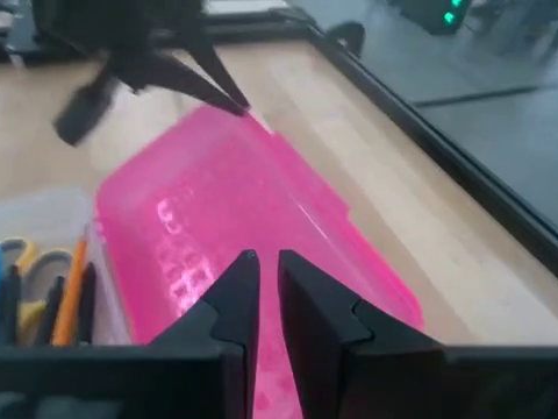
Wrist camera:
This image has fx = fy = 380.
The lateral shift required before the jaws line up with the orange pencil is 4 in left.
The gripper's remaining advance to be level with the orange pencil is 3 in.
